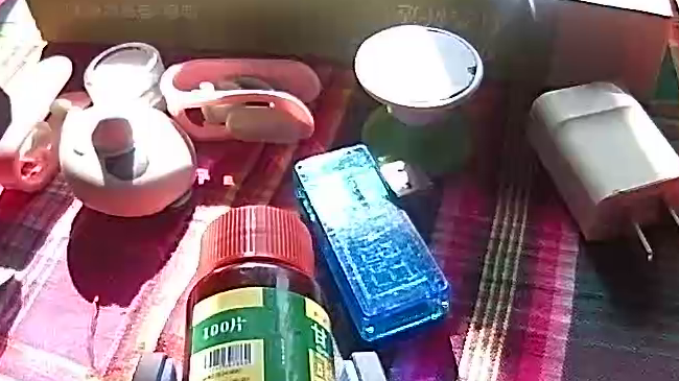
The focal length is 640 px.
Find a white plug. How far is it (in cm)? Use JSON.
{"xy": [612, 167], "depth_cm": 14.4}
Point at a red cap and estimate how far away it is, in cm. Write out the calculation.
Location: (247, 233)
Opposite edges: (201, 242), (310, 241)
Size in the image = sqrt((310 - 201)^2 + (242 - 241)^2) = 109 px
True size ≈ 2.4 cm
Depth = focal length * true size / size in the image = 640 * 2.4 / 109 = 14.1 cm
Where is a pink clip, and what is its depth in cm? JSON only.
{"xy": [217, 96], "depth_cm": 19.0}
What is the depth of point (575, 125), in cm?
15.5
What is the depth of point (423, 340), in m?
0.145
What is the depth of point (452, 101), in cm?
15.3
